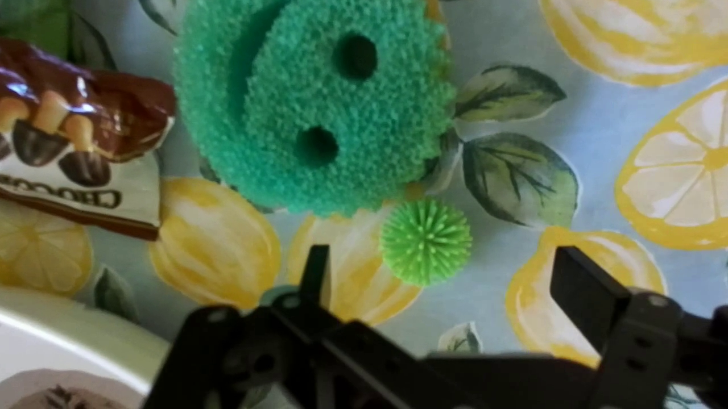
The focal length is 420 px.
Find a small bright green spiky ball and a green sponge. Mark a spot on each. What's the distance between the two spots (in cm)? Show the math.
Small bright green spiky ball: pixel (426, 242), depth ~ 17.0 cm
Green sponge: pixel (342, 102), depth ~ 14.2 cm
Gap in the image plane ~ 6.0 cm
Depth gap = 17.0 - 14.2 = 2.8 cm
Total distance = sqrt(gap in the image plane**2 + depth gap**2) = sqrt(6.0**2 + 2.8**2) = 6.6 cm
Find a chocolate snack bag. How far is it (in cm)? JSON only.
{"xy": [79, 142], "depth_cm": 17.6}
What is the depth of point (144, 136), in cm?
18.0
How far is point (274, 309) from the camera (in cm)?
11.1
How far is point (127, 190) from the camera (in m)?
0.196
